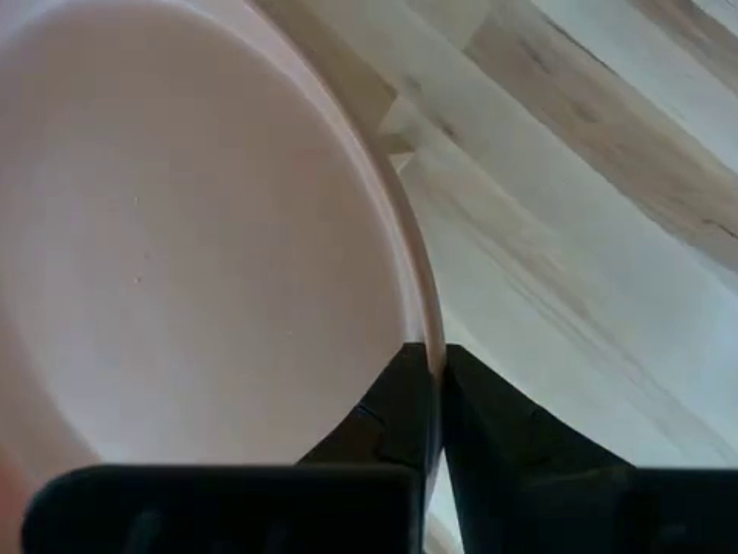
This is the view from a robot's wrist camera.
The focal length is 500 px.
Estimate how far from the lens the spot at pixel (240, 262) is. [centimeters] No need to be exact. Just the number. 13
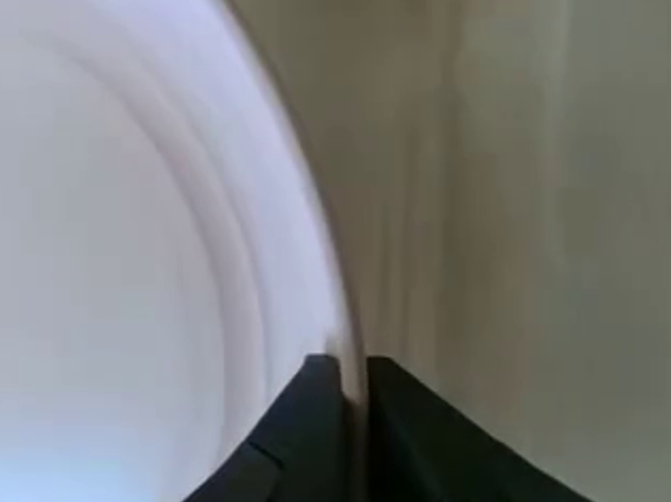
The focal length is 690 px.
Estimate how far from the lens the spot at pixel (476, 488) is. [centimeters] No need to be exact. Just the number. 7
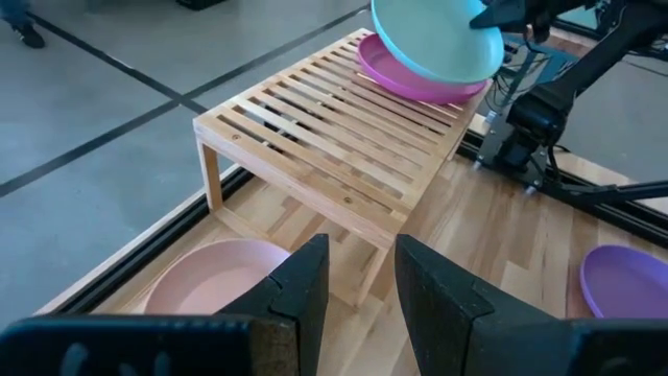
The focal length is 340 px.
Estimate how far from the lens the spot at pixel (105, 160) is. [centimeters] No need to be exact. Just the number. 166
